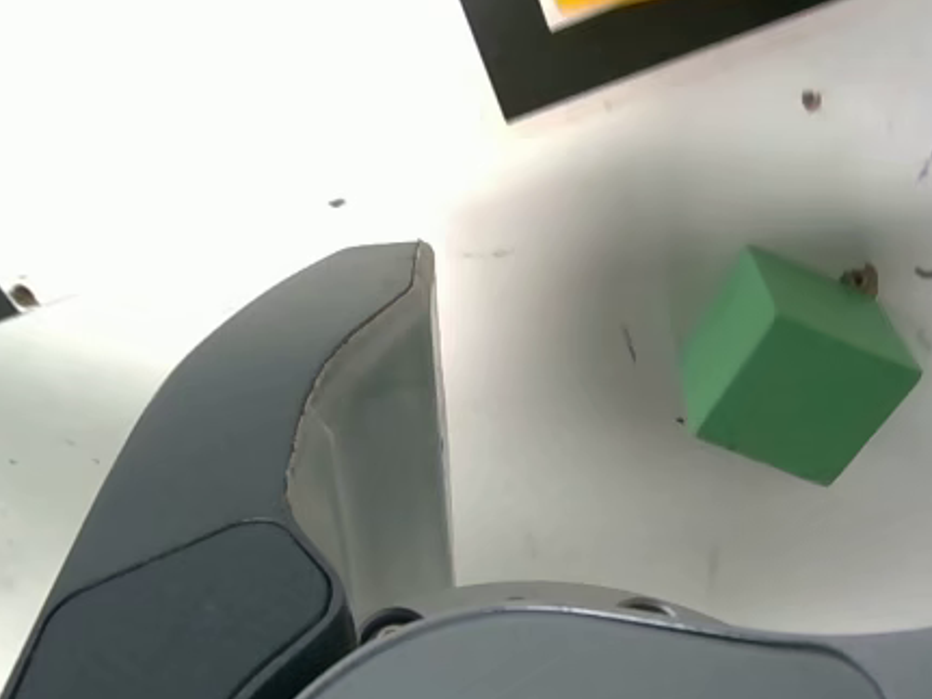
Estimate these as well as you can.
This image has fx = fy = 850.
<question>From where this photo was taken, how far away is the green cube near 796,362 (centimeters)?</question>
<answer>20</answer>
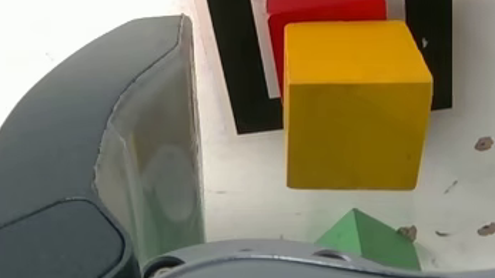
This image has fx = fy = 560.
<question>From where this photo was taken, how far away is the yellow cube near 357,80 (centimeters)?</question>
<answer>16</answer>
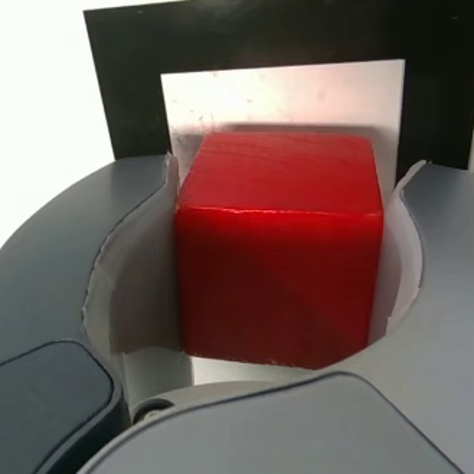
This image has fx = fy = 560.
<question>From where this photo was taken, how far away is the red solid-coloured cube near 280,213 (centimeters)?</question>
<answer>11</answer>
